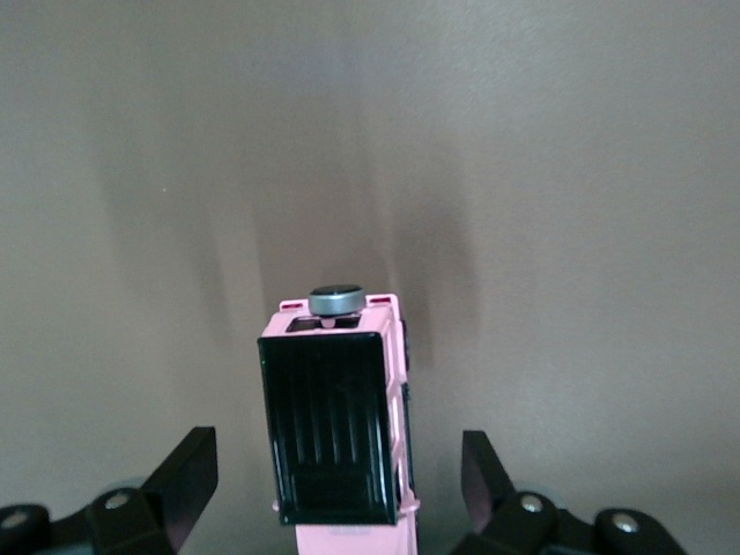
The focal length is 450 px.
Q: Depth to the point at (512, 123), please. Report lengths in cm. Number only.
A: 17.9
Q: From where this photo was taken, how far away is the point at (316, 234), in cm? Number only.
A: 19.4
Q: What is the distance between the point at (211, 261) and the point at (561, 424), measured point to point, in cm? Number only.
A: 17.0
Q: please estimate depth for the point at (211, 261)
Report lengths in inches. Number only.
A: 7.9
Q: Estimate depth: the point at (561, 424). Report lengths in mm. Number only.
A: 194
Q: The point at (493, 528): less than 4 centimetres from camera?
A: no
